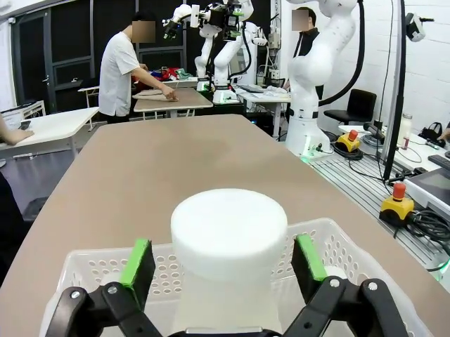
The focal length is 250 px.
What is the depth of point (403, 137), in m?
1.002
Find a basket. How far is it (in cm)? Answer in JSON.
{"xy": [85, 268], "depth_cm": 21.6}
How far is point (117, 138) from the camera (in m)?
0.787
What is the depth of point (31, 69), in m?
3.591
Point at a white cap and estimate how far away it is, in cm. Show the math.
Location: (228, 232)
Edge pixels: (171, 234), (285, 234)
Apparent size = 285 - 171 = 114 px
Real size ~ 4.7 cm
Depth = focal length * real size / apparent size = 250 * 4.7 / 114 = 10.3 cm
